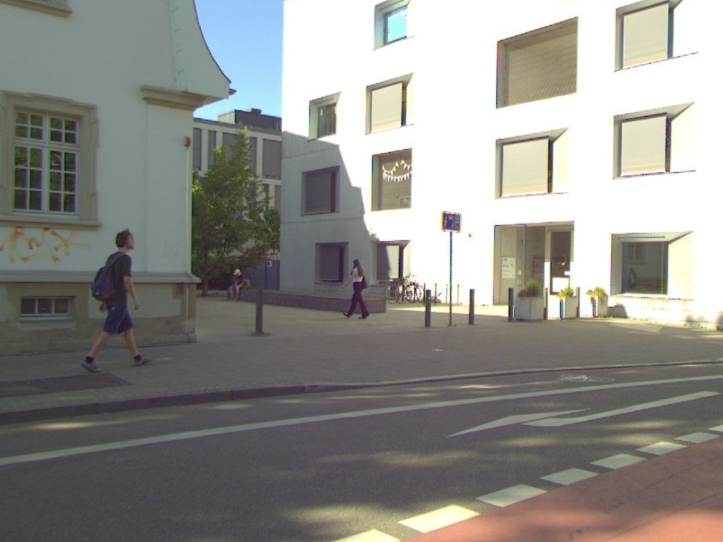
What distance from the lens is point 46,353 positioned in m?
11.0

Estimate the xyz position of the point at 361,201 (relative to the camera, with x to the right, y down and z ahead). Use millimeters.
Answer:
(50, -3042, 32261)

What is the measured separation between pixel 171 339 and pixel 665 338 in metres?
11.1

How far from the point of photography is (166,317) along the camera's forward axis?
1260 centimetres

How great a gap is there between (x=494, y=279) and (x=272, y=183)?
4081 centimetres

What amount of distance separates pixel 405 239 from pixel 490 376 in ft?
63.8

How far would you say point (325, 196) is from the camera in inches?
1376

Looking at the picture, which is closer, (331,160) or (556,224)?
(556,224)

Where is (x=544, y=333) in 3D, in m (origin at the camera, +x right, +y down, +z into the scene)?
(4.28, 1.40, 16.36)

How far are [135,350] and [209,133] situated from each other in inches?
2061

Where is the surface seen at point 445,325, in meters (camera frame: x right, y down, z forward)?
(2.07, 1.27, 17.28)

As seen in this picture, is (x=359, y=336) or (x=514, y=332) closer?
(x=359, y=336)

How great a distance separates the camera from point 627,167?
21969 millimetres

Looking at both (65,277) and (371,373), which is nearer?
(371,373)

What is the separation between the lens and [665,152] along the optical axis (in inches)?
827

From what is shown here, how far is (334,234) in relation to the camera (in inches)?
1333

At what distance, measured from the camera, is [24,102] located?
11259 millimetres

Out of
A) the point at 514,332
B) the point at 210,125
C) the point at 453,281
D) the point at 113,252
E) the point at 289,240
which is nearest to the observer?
the point at 113,252

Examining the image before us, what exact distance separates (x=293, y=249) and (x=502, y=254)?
13604 mm

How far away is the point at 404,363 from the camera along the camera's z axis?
453 inches

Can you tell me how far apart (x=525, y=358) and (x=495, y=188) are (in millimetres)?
14333

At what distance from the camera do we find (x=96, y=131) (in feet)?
39.0

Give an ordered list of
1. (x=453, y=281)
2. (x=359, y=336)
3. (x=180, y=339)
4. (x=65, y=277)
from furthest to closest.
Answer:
(x=453, y=281) > (x=359, y=336) > (x=180, y=339) > (x=65, y=277)
